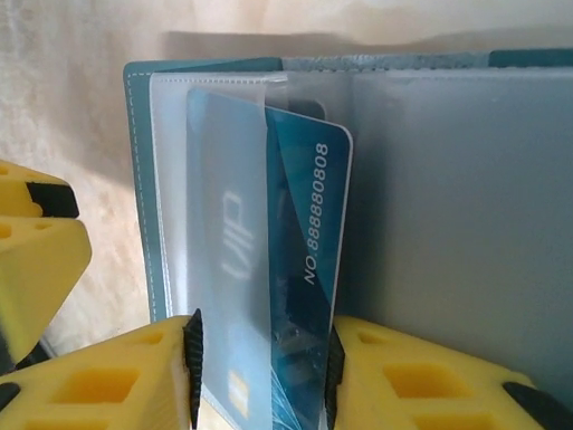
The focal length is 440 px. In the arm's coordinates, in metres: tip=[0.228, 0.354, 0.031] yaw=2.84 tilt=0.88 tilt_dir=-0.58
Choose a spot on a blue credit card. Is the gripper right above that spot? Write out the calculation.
Blue credit card: pixel (304, 222)
Going straight down, the gripper lands at: (278, 329)
Gap right in the image: about 0.007 m
Gap up in the image: about 0.026 m
Image right, in the arm's axes = (cos(yaw), sin(yaw)) = (cos(2.84), sin(2.84)) = (-0.955, 0.297)
Image up, in the arm's axes = (-sin(yaw), cos(yaw)) = (-0.297, -0.955)
Move = gap right * image right + gap up * image up = 0.007 * (-0.955, 0.297) + 0.026 * (-0.297, -0.955) = (-0.014, -0.023) m
Goal = tip + move = (0.228, 0.354) + (-0.014, -0.023) = (0.214, 0.331) m
Distance to move = sqrt((-0.014)^2 + (-0.023)^2) = 0.027 m
Lined up (within 0.02 m)? 0.027 >= 0.02, so no
